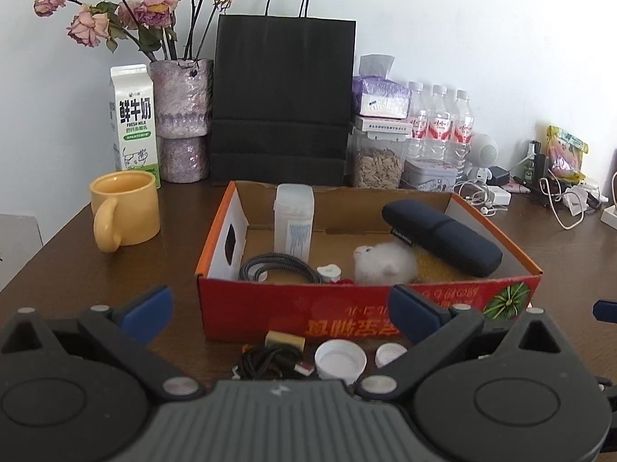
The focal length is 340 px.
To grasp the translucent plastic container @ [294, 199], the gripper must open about 4.1 cm.
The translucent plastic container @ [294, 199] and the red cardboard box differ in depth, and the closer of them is the red cardboard box.
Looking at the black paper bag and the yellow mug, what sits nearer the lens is the yellow mug.
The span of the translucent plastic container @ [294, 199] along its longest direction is 8.3 cm.
